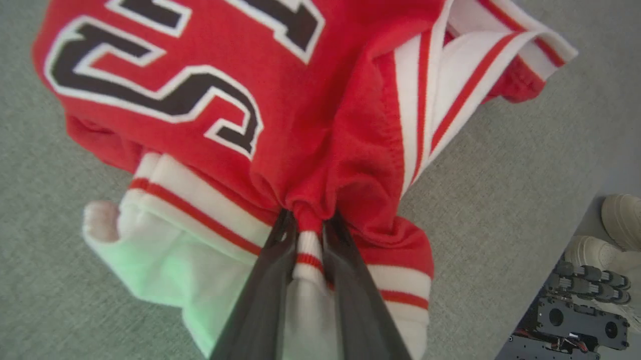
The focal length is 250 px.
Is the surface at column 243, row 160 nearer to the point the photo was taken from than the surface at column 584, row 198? Yes.
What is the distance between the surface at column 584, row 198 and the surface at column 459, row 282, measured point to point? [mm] 119 millimeters.
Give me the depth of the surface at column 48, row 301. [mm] 99 millimeters.
